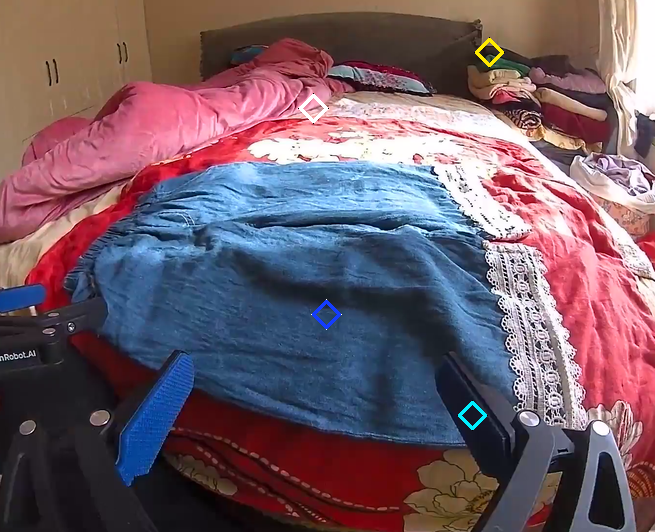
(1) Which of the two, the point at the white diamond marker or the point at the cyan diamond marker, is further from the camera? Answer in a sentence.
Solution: The point at the white diamond marker is deeper.
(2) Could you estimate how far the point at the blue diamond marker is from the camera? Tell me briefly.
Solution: 8.7 inches.
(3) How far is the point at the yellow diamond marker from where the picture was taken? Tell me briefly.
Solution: About 50.0 inches.
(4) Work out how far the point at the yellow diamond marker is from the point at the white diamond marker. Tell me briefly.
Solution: ~49.5 inches
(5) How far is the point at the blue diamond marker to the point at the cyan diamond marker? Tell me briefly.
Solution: About 6.0 inches, straight-line.
